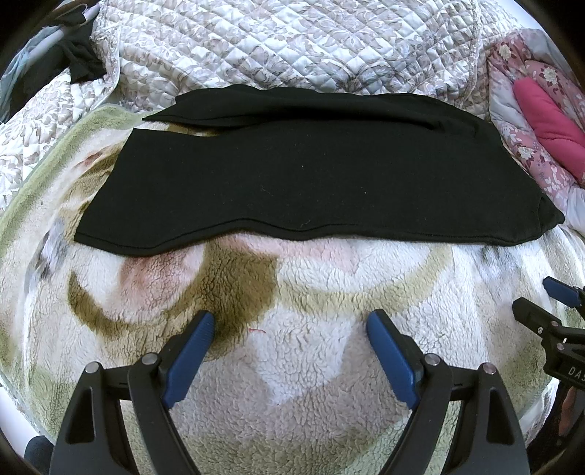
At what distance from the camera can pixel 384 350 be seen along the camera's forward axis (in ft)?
0.280

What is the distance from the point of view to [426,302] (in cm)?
11.2

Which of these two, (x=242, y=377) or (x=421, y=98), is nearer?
(x=242, y=377)

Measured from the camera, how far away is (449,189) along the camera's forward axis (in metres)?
0.158

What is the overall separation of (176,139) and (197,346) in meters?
0.230

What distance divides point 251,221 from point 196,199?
5.8cm

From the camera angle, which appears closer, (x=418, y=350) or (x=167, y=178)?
(x=418, y=350)

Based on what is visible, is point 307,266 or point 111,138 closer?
point 307,266

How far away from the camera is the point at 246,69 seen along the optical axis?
29.6cm

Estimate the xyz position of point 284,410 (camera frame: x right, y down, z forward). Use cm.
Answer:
(-0.2, 7.4, 8.6)

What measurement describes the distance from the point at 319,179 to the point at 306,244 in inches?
2.23

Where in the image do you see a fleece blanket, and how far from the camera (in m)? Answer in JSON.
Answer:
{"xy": [293, 303], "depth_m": 0.116}

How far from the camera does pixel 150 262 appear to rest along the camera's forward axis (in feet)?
0.464

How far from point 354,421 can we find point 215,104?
332 mm

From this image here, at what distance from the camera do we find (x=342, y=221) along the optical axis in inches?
5.44

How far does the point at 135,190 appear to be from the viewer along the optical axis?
0.543 feet

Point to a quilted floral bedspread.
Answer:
(293, 44)

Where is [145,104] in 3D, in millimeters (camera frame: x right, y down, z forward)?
(-291, -299, 314)

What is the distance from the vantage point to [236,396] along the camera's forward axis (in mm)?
89
